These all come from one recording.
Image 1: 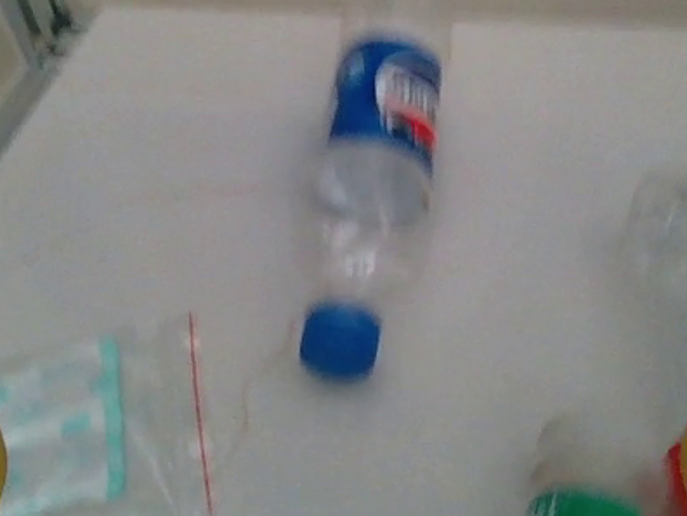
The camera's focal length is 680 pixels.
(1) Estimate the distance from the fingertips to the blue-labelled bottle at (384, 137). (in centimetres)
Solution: 22.2 cm
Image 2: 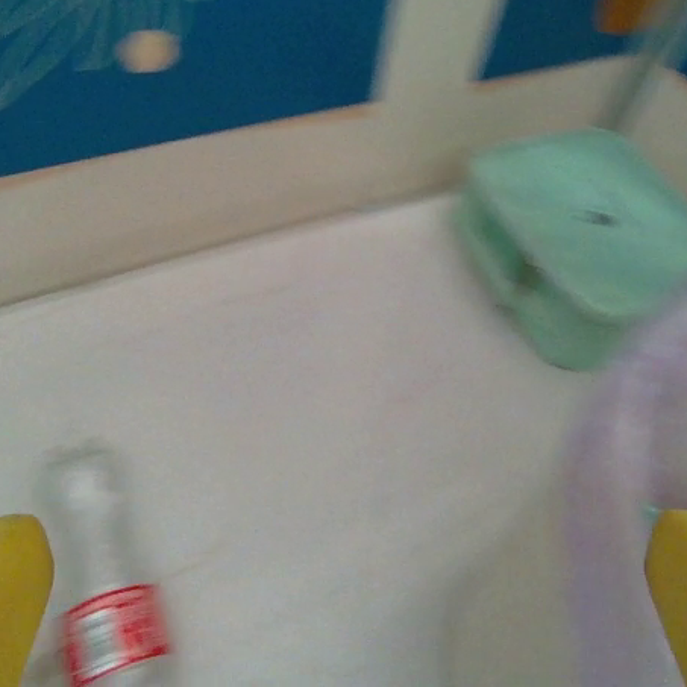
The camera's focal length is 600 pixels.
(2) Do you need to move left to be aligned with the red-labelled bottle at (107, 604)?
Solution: yes
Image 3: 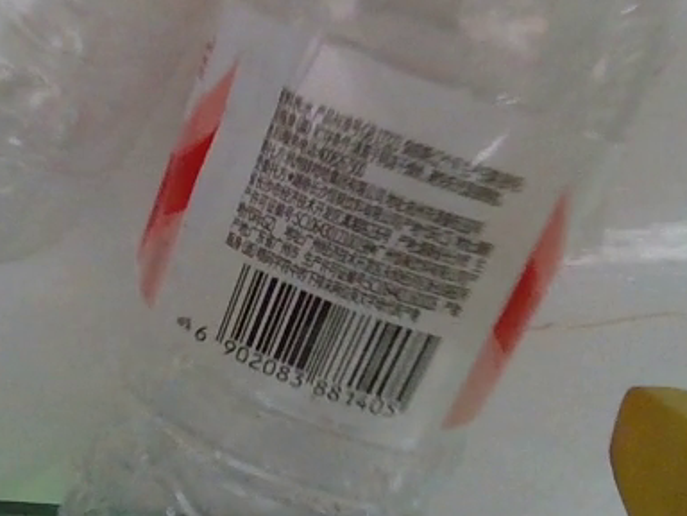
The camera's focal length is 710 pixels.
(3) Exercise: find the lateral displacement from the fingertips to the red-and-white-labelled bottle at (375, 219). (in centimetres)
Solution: right: 1.4 cm
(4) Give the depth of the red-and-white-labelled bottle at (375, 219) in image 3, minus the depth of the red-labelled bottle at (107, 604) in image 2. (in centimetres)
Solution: -28.5 cm
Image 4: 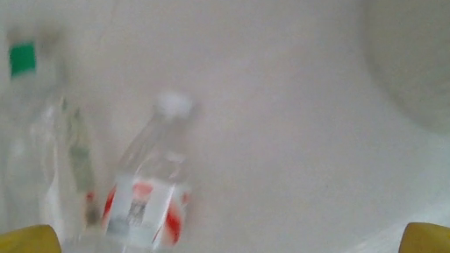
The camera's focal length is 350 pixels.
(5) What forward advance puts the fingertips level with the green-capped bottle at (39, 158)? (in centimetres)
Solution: 16.2 cm
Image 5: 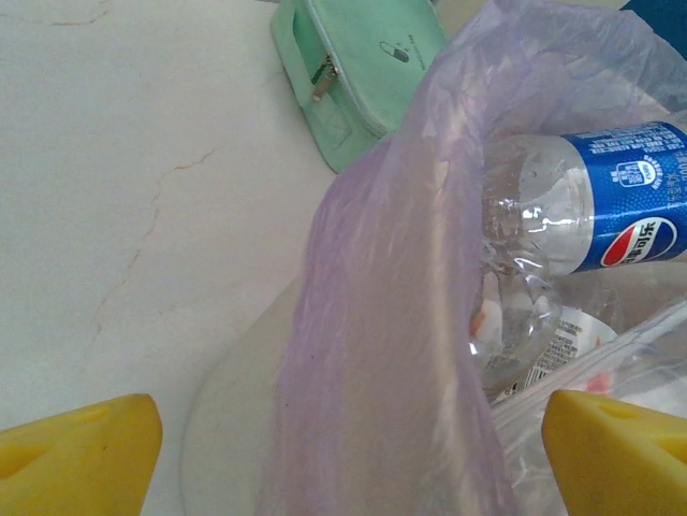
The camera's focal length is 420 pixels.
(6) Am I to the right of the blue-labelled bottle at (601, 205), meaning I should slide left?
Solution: no
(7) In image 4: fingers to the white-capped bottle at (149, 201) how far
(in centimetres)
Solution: 17.8 cm
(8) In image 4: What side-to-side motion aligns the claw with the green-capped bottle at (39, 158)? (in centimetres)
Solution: left: 15.0 cm
